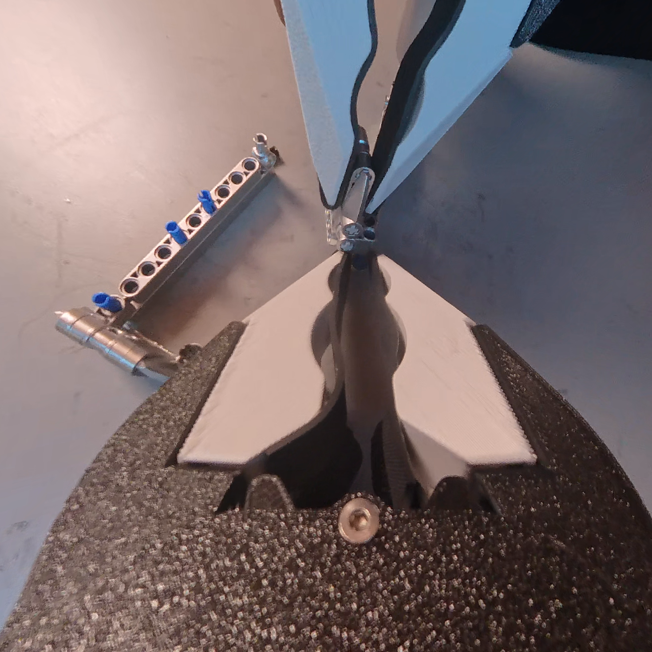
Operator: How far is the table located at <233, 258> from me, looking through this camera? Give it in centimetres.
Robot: 15.3 centimetres
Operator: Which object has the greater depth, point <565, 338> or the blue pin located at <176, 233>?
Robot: point <565, 338>
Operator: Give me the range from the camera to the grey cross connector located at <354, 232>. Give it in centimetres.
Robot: 12.4 centimetres
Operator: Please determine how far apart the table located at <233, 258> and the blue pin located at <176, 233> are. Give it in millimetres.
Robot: 27 millimetres
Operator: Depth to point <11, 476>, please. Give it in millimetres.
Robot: 136 millimetres
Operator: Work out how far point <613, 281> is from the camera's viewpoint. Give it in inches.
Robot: 6.4 inches
